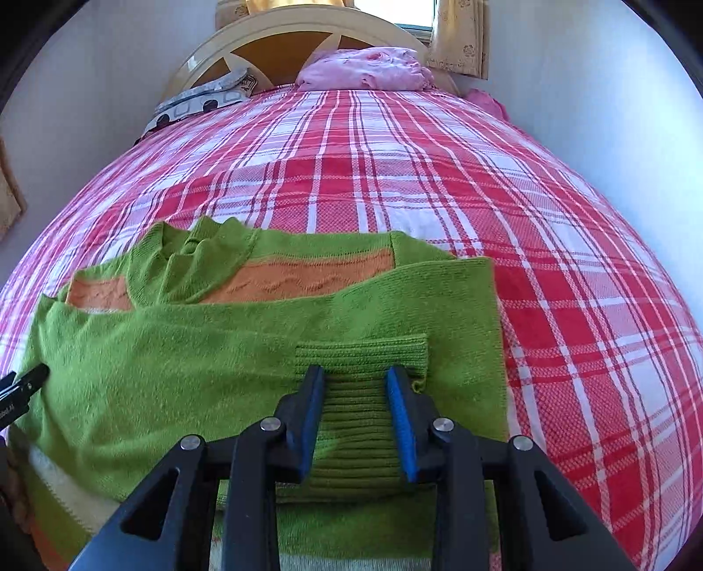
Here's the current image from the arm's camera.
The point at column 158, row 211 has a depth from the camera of 0.249 metres.
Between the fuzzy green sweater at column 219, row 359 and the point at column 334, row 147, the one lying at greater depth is the point at column 334, row 147.
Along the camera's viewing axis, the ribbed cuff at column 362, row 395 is 0.106 metres out.
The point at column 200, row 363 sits 0.115 metres from the camera.
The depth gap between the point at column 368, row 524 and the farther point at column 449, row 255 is 0.091 metres.
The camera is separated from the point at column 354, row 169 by 0.265 metres.
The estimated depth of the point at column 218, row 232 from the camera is 0.197 metres.
